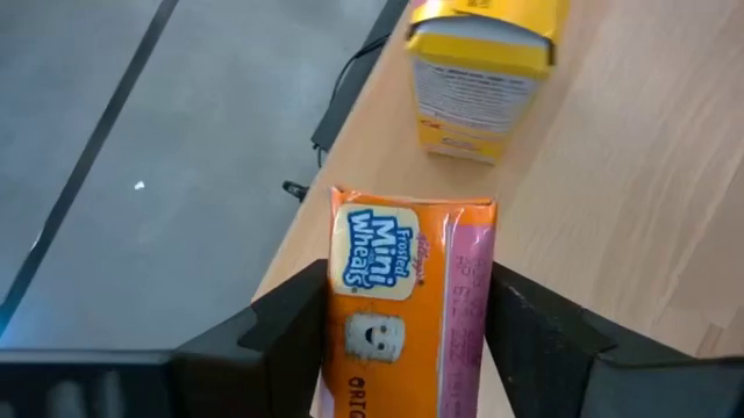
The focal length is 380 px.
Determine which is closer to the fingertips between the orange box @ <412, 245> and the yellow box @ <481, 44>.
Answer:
orange box
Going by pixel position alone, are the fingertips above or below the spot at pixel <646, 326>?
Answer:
above
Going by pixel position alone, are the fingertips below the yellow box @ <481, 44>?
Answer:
yes
